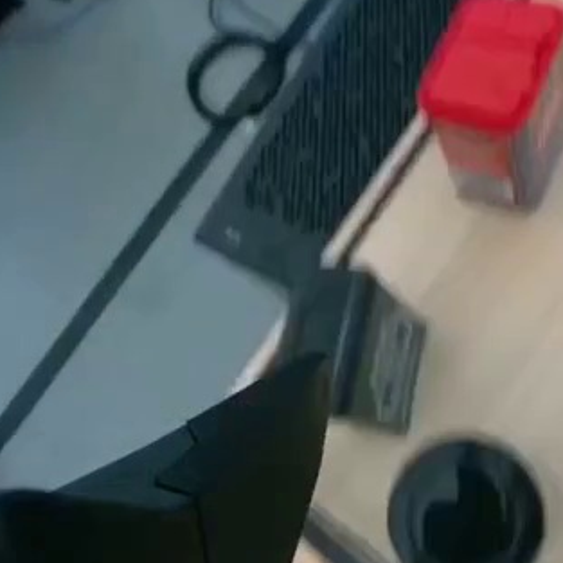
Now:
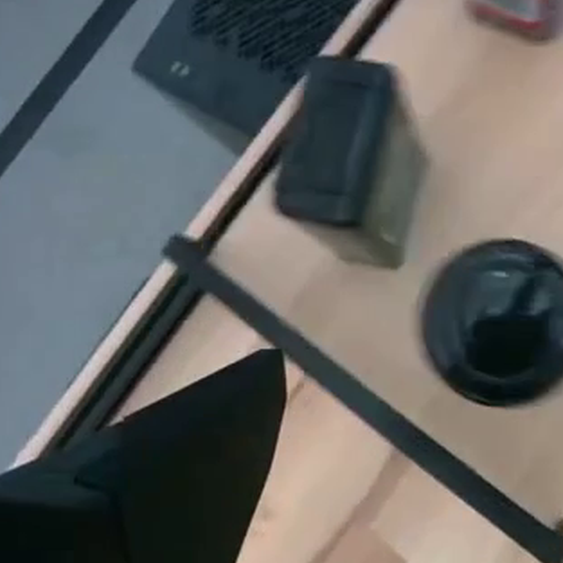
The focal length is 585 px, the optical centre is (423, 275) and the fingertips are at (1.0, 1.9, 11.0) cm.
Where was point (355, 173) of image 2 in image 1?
[342, 365]
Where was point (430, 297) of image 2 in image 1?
[395, 488]
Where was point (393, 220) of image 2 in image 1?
[389, 391]
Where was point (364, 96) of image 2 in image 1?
[346, 302]
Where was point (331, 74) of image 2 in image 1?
[318, 283]
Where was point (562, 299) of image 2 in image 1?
[515, 489]
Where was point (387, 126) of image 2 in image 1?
[371, 322]
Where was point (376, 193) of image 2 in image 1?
[366, 375]
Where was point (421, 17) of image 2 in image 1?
[416, 202]
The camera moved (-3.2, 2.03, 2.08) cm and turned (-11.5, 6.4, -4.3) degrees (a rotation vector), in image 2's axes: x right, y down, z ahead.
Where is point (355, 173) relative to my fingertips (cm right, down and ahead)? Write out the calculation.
Match in image 1: (342, 365)
Lens distortion: small
Without the rotation = (342, 365) rotated by (11.5, -6.4, 4.3) degrees = (273, 239)
Parallax in x = 273 - 355 = -82 px
Pixels from centre = 273 - 423 = -150 px
Depth = (focal length * move right - pixels from centre * move ahead) / parallax = (585 * (-3.2) - (-150) * 2.08) / (-82) = (-1872 - (-312)) / (-82) = -1560 / (-82) = 19.0 cm
Right of the camera = (x - centre x) * depth / focal length = (355 - 423) * 19.0 / 585 = -2.2 cm
Down from the camera = (y - centre y) * depth / focal length = (173 - 275) * 19.0 / 585 = -3.3 cm
Offset = (right, down, depth) - fingertips = (-2.2, -3.3, 19.0) - (1.0, 1.9, 11.0) = (-3.2, -5.2, 8.0) cm
If I closed now, would that point be between the fingertips? no
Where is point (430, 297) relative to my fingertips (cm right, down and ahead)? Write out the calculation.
Match in image 1: (395, 488)
Lens distortion: small
Without the rotation = (395, 488) rotated by (11.5, -6.4, 4.3) degrees = (321, 359)
Parallax in x = 321 - 430 = -109 px
Pixels from centre = 321 - 423 = -102 px
Depth = (focal length * move right - pixels from centre * move ahead) / parallax = (585 * (-3.2) - (-102) * 2.08) / (-109) = (-1872 - (-212.16)) / (-109) = -1659.84 / (-109) = 15.2 cm
Right of the camera = (x - centre x) * depth / focal length = (430 - 423) * 15.2 / 585 = 0.2 cm
Down from the camera = (y - centre y) * depth / focal length = (297 - 275) * 15.2 / 585 = 0.6 cm
Offset = (right, down, depth) - fingertips = (0.2, 0.6, 15.2) - (1.0, 1.9, 11.0) = (-0.8, -1.3, 4.2) cm
If I closed now, would that point be between the fingertips? no
